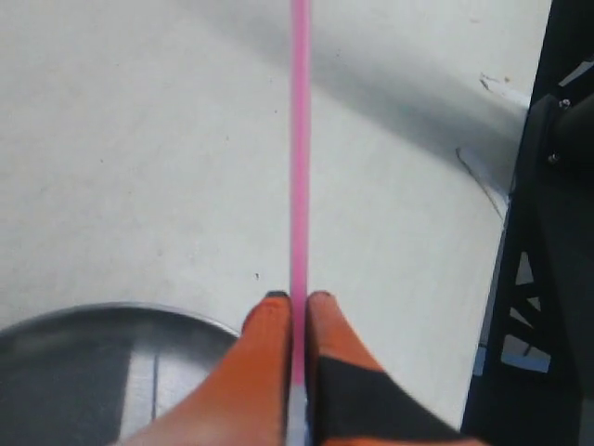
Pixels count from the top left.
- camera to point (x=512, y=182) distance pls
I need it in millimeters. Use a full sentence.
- From where the picture was taken, point (x=512, y=182) is about 393 mm away.
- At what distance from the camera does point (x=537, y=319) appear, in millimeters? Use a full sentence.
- Point (x=537, y=319) lies at roughly 414 mm from the camera.
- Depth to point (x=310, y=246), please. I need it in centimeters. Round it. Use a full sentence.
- Along the camera's viewing axis, point (x=310, y=246) is 32 cm out.
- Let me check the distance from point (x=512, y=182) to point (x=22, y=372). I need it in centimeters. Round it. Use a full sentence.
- Point (x=22, y=372) lies at a distance from point (x=512, y=182) of about 38 cm.
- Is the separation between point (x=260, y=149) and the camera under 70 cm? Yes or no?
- yes
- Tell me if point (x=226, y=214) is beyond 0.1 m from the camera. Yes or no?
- yes
